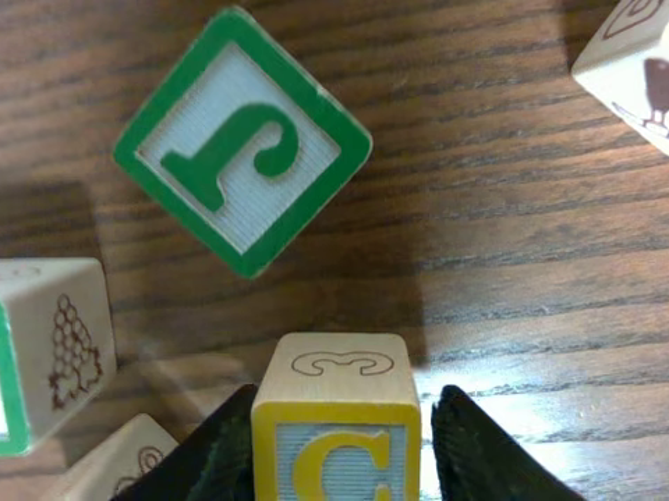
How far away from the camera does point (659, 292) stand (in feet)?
0.328

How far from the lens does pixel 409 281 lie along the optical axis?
0.337ft

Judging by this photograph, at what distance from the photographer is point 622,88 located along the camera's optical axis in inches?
3.23

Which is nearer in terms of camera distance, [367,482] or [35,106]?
[367,482]

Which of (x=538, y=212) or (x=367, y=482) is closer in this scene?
(x=367, y=482)

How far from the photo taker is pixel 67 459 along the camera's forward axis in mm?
118

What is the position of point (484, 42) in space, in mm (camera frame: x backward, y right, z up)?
(-91, 31, 43)

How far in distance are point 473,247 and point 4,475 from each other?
0.437 feet

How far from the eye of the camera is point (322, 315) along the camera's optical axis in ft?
0.346

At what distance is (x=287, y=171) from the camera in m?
0.069

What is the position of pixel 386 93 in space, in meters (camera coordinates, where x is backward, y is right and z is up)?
(-0.095, 0.011, 0.033)

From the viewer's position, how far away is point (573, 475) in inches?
4.36

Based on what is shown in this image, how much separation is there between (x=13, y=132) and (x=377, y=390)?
9.6 cm

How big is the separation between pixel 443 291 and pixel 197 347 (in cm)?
6.0

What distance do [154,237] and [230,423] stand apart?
49 millimetres

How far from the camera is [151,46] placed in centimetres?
9.5
